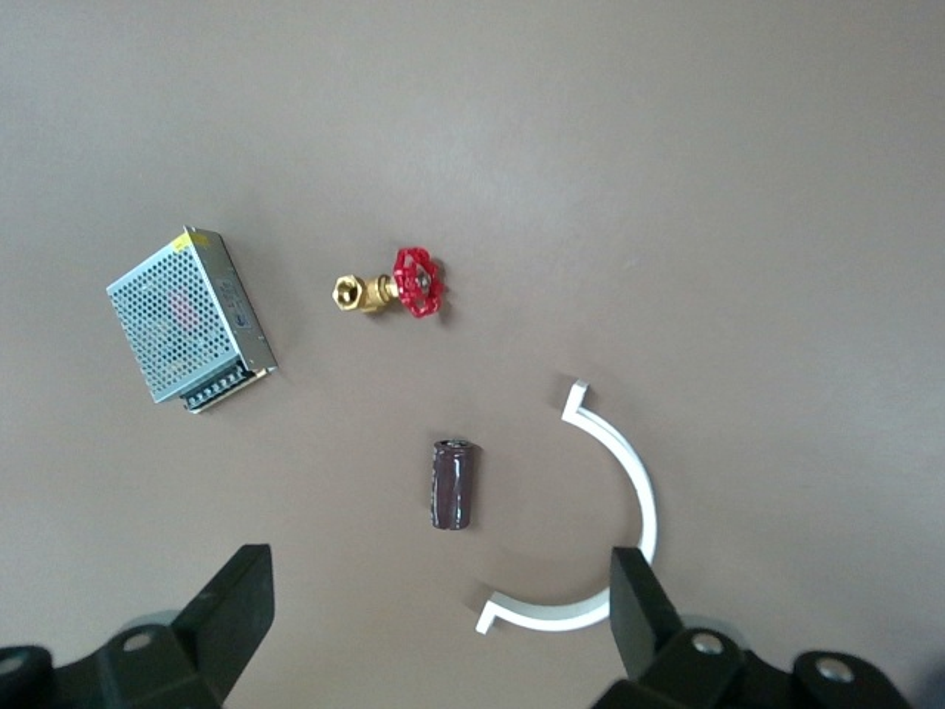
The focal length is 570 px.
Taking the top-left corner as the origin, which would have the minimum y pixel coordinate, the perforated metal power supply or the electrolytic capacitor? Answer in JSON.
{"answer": "the perforated metal power supply"}
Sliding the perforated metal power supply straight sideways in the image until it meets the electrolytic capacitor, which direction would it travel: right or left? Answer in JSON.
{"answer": "right"}
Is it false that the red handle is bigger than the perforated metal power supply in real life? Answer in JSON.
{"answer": "yes"}
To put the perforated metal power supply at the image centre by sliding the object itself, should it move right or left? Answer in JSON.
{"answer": "right"}
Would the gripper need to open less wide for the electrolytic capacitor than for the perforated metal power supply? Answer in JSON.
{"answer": "yes"}
